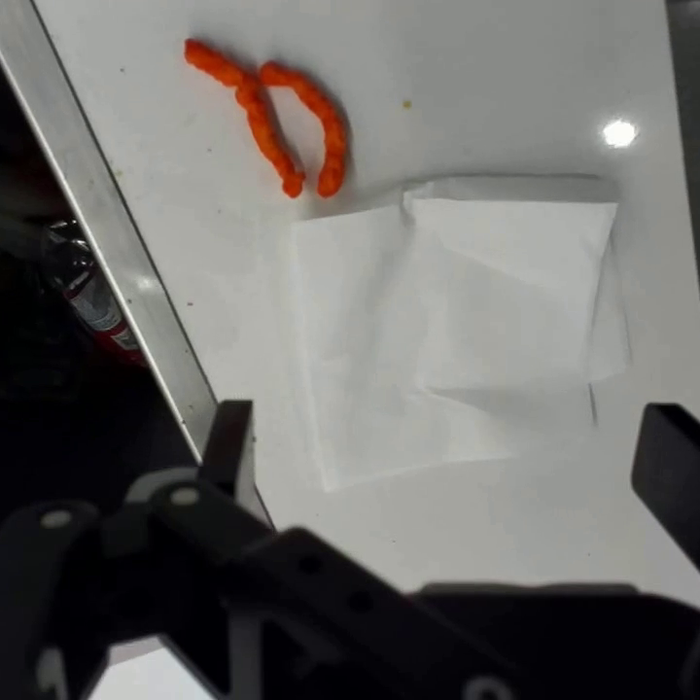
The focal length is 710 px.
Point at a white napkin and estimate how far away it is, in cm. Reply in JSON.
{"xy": [452, 324], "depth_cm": 28.8}
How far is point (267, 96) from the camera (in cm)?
24.7
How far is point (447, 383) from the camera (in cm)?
30.0
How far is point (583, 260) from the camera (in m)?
0.278
